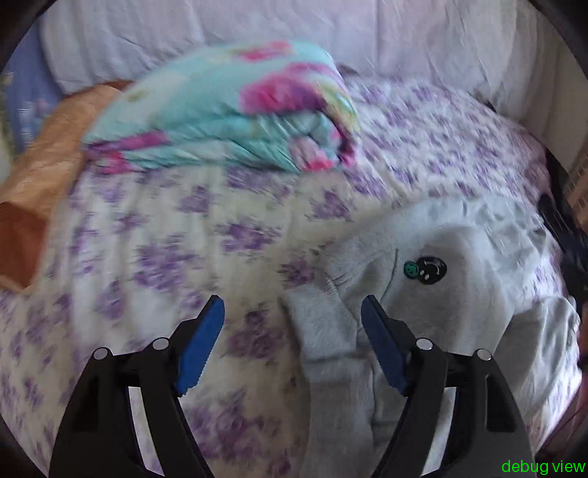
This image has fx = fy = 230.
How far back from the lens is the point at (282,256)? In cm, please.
23.9cm
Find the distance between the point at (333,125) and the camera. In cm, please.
24.1cm
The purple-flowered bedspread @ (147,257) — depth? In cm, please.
22.1cm
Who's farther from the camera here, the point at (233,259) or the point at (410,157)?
the point at (410,157)
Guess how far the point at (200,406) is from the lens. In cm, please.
14.9cm
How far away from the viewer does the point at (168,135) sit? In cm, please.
23.1cm
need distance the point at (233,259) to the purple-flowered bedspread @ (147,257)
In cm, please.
10.5cm
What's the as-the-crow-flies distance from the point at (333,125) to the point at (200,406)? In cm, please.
32.8cm
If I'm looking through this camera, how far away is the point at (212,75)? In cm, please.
28.7cm
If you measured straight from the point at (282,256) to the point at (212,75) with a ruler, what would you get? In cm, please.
32.5cm
